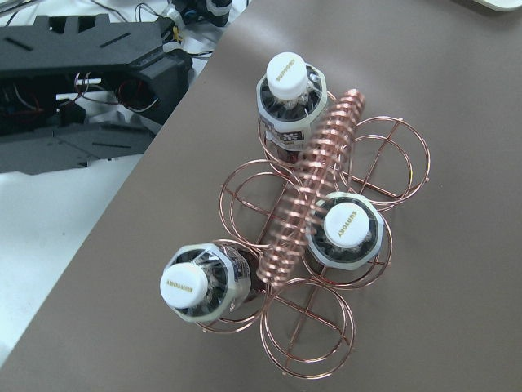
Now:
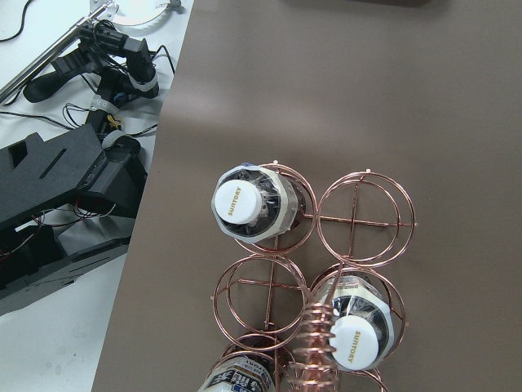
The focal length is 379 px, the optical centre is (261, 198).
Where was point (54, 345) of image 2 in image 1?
[47, 216]
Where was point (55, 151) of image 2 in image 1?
[119, 32]
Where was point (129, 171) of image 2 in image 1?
[178, 73]
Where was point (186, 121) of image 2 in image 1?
[246, 46]
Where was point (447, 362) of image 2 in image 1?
[408, 337]
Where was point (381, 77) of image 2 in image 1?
[435, 65]
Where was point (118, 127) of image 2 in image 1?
[179, 41]
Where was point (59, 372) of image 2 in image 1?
[42, 242]
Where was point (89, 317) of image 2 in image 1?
[89, 201]
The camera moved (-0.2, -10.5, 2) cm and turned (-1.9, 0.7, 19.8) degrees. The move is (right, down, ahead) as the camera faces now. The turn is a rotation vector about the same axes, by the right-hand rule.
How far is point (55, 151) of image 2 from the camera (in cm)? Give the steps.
Same point in image 1: (119, 32)
Lens distortion: small
Corrected for the turn = (119, 32) rotated by (1.9, -0.7, -19.8) degrees = (61, 76)
Shift in y = 76 - 151 = -75 px
Pixels from centre = 76 - 198 = -122 px
Depth = (focal length · move down - pixels from centre · move ahead) / shift = (379 · (-10.5) - (-122) · 2) / (-75) = (-3979.5 - (-244)) / (-75) = -3735.5 / (-75) = 49.8 cm
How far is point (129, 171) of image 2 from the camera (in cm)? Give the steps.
Same point in image 1: (178, 73)
Lens distortion: small
Corrected for the turn = (178, 73) rotated by (1.9, -0.7, -19.8) degrees = (132, 96)
Shift in y = 96 - 171 = -75 px
Pixels from centre = 96 - 198 = -102 px
Depth = (focal length · move down - pixels from centre · move ahead) / shift = (379 · (-10.5) - (-102) · 2) / (-75) = (-3979.5 - (-204)) / (-75) = -3775.5 / (-75) = 50.3 cm
